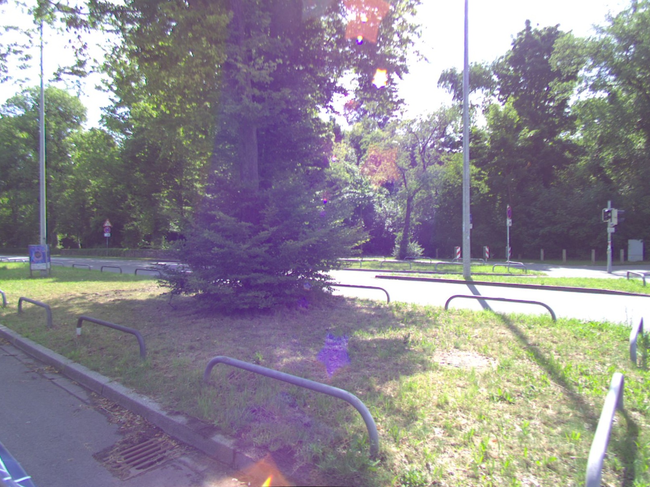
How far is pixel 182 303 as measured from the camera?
26.1ft

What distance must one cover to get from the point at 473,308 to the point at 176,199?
3061 cm

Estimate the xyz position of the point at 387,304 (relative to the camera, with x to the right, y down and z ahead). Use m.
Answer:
(1.26, 1.20, 8.19)

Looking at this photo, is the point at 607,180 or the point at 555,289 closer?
the point at 555,289

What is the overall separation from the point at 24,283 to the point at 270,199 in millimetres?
9606

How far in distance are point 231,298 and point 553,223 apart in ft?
95.6

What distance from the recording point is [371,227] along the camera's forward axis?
806cm

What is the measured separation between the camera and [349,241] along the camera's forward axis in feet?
26.5

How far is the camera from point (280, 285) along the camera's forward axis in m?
7.44

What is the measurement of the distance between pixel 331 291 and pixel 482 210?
27561mm

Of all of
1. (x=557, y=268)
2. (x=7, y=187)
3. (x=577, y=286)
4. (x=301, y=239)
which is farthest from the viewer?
(x=7, y=187)

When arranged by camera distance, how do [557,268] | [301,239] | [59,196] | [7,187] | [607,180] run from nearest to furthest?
[301,239], [557,268], [607,180], [59,196], [7,187]

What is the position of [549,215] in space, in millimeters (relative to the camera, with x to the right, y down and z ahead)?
(15715, -1929, 28919)

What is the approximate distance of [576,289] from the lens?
11172 millimetres

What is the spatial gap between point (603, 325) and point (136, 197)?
39588 mm

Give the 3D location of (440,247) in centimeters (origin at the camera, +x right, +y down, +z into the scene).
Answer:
(1013, 36, 3597)

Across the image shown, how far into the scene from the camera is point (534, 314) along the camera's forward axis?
7.21 m

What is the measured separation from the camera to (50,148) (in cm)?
5043

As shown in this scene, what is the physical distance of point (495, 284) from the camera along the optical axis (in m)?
12.5

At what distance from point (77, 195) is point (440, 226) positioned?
140ft

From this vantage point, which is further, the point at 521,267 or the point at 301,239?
the point at 521,267

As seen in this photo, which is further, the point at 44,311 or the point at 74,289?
the point at 74,289

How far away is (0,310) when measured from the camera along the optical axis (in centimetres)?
783
